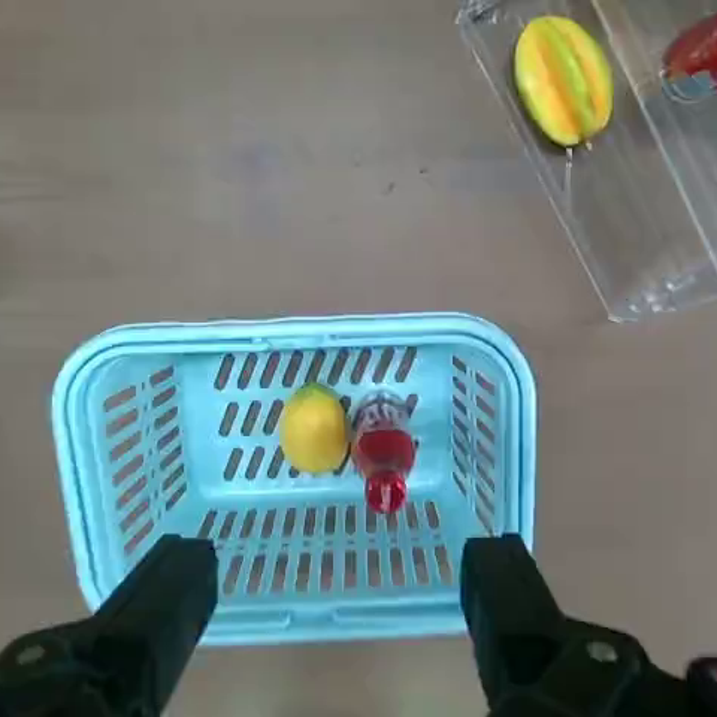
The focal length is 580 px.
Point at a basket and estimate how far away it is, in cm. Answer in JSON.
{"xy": [293, 465], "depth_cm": 53.1}
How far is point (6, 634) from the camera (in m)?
0.609
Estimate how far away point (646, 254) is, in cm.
54.9
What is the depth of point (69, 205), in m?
0.523
